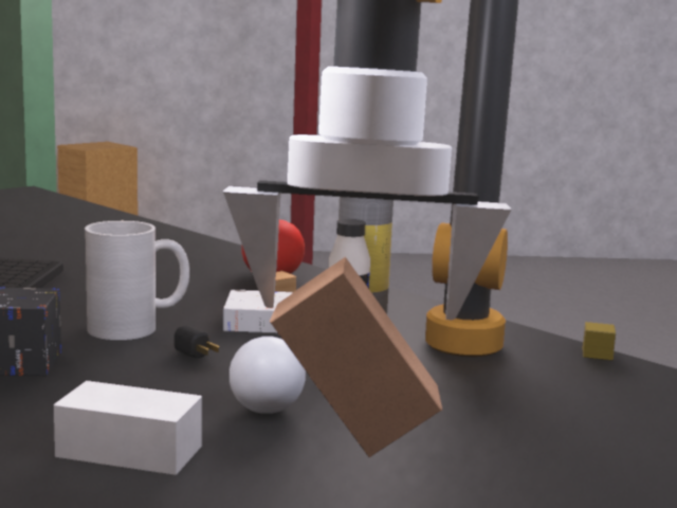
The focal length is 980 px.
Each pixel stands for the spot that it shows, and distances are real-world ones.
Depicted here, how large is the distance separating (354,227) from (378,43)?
466 mm

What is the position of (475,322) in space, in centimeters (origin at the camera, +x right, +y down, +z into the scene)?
(14.0, 7.0, 100.4)

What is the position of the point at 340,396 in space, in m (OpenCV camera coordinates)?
(0.001, 0.084, 0.579)

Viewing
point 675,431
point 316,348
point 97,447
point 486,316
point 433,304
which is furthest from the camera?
point 433,304

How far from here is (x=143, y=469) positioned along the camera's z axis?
28.70 inches

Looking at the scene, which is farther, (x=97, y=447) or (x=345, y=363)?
(x=97, y=447)

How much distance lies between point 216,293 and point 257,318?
157 mm

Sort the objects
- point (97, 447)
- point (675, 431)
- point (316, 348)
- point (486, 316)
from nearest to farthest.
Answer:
point (316, 348), point (97, 447), point (675, 431), point (486, 316)

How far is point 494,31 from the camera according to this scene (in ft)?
3.18

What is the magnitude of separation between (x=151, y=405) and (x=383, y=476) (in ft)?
0.60

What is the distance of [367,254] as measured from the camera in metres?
1.02

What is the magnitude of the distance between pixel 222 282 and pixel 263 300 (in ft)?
2.17

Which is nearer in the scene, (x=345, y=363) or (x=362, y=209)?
(x=345, y=363)

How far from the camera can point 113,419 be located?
725mm

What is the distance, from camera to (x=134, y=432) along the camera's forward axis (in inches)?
28.49

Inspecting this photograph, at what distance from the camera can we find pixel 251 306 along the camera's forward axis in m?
1.06

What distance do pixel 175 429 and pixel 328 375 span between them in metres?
0.19

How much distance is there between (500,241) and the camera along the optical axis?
3.232 feet

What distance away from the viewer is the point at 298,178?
0.56 meters

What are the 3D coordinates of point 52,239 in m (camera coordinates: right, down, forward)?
(-0.416, -0.021, 1.431)

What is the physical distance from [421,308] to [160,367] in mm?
355

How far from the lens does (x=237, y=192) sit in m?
0.57
